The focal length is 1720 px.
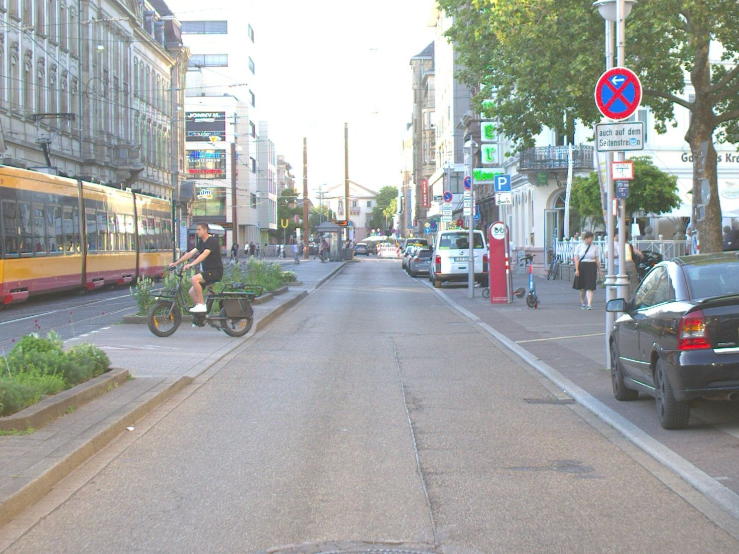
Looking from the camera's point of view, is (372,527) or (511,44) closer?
(372,527)

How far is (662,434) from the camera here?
14063 mm

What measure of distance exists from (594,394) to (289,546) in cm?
933

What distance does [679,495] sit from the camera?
1076 cm

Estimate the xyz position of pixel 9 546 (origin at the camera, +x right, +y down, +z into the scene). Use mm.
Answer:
(-1827, 1357, 8766)

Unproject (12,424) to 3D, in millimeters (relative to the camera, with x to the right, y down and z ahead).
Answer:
(-2586, 1059, 12501)

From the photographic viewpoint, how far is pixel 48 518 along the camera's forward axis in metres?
9.70

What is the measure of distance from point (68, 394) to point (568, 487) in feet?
19.2

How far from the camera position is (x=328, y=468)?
11.8 meters

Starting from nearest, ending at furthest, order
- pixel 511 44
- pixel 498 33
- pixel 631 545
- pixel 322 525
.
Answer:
1. pixel 631 545
2. pixel 322 525
3. pixel 498 33
4. pixel 511 44

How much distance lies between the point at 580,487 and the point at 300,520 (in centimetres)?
220

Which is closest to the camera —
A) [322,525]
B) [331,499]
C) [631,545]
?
[631,545]

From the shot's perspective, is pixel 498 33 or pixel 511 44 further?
pixel 511 44

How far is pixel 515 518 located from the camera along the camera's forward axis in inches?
383

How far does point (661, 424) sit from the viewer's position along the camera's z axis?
14.8m

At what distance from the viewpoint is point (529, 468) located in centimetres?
1200

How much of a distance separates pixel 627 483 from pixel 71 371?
21.2 ft

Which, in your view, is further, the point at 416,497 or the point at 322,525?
the point at 416,497

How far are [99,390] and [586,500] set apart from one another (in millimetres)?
6154

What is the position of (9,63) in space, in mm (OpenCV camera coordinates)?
(-16387, -9625, 78409)

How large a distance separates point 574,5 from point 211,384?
74.4 ft

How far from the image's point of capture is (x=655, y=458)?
12.7 m

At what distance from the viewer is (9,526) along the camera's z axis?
9129 millimetres
